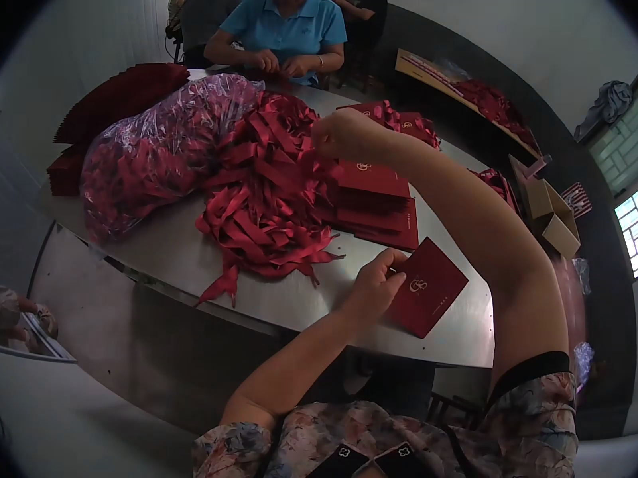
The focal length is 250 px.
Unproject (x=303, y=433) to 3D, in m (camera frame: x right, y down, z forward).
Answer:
(-0.023, 0.249, 0.243)

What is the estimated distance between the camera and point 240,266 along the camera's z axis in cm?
38.8

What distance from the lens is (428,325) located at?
39.8 centimetres

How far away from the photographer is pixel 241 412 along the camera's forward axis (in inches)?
11.03

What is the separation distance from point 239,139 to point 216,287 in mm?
268

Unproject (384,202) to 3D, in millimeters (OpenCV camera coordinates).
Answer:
(120, -69, 442)

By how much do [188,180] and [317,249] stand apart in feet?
0.907

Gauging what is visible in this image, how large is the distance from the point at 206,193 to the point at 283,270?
209 millimetres

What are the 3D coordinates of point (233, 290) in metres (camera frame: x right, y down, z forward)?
(-0.138, 0.081, 0.374)

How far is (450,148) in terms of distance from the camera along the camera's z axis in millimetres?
687

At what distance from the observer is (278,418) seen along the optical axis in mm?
298

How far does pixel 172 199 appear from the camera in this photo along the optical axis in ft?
1.345

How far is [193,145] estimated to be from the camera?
0.386m

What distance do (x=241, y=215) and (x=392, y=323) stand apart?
319mm

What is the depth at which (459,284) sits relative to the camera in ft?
1.279

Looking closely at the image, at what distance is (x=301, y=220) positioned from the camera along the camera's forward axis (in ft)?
1.412
